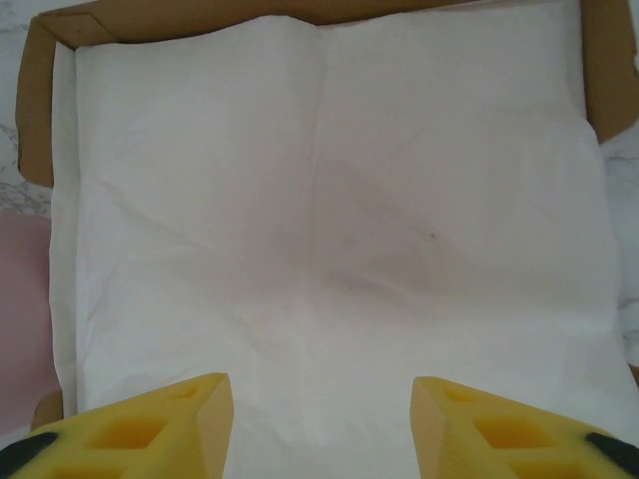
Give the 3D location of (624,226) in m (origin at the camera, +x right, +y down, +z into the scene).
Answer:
(0.134, -0.007, 0.171)

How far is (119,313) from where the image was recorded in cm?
14.5

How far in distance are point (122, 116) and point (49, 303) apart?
7.8 cm

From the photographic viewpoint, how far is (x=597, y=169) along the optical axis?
13.1cm

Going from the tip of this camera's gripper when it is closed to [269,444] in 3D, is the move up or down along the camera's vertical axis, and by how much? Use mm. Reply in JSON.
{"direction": "down", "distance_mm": 34}

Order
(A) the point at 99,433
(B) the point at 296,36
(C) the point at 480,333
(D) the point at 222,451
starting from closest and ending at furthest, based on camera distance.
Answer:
(A) the point at 99,433 → (D) the point at 222,451 → (C) the point at 480,333 → (B) the point at 296,36

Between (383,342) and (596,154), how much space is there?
3.84 inches

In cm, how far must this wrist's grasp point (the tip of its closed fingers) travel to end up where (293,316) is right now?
4.7

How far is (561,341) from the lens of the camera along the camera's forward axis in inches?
5.00

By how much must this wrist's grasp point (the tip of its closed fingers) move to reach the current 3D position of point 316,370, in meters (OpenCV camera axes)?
(-0.002, 0.009, 0.043)

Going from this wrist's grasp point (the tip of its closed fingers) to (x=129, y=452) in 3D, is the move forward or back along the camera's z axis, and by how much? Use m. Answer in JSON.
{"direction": "back", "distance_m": 0.034}

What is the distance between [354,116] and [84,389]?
141 millimetres

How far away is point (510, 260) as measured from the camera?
12.9 cm

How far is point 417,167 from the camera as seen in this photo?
137 millimetres

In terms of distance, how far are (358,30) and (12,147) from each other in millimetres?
193

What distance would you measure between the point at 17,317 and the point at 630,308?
0.807 feet

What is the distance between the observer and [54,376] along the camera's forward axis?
0.542 ft

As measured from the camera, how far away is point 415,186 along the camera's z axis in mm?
136

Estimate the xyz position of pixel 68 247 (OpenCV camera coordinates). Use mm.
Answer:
(-98, 2, 153)

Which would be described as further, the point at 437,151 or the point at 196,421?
the point at 437,151

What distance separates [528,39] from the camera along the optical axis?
0.143m

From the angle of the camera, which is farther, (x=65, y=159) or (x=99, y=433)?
(x=65, y=159)

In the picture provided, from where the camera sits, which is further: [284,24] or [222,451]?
[284,24]

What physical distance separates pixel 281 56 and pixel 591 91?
114mm

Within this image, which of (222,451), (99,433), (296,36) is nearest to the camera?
(99,433)

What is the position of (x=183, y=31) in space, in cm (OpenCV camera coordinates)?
(-5.5, -8.5, 15.8)

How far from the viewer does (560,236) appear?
0.417ft
